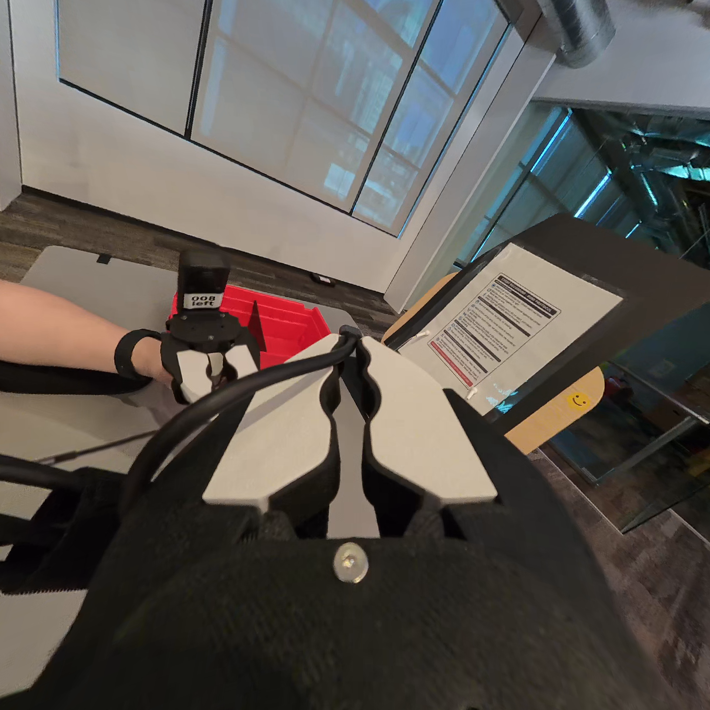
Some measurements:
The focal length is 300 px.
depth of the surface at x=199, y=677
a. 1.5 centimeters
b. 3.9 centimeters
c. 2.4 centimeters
b
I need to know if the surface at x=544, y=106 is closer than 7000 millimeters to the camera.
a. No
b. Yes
b
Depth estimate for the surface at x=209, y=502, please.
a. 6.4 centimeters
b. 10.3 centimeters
a
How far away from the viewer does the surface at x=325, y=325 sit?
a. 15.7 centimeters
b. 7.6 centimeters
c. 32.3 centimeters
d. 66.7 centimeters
d
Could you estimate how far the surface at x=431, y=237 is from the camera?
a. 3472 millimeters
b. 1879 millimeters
a
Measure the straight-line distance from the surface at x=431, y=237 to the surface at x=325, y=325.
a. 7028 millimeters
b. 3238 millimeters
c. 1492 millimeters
b
